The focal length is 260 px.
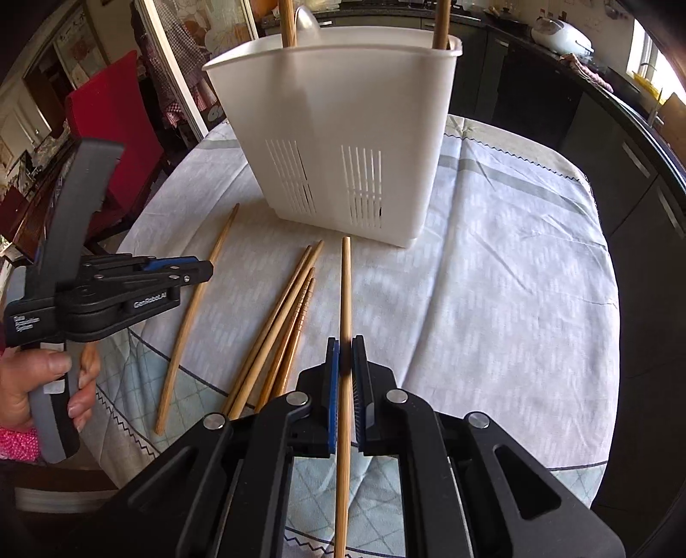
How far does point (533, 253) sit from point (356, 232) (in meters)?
0.17

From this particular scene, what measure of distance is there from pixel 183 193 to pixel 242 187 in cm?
9.7

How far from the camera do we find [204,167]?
308 mm

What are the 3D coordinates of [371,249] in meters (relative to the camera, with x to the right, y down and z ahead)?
(0.025, -0.028, 0.216)

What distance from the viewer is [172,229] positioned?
26.0 centimetres

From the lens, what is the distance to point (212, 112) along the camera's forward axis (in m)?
0.77

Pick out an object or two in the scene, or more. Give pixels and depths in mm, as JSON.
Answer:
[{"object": "white utensil bin", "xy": [343, 129], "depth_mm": 124}]

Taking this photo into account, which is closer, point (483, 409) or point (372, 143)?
point (372, 143)

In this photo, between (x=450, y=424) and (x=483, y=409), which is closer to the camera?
(x=450, y=424)

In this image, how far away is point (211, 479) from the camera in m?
0.05

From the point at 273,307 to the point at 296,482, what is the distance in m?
0.13

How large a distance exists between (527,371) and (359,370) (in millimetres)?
151

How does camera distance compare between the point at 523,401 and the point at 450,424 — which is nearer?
the point at 450,424

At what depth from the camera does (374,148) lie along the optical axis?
13.0cm

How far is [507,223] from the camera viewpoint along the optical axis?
21.4 cm

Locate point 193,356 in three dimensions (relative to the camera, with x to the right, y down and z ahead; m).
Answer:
(-0.123, 0.061, 0.190)

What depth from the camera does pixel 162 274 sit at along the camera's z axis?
144 millimetres

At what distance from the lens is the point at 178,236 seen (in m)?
0.25
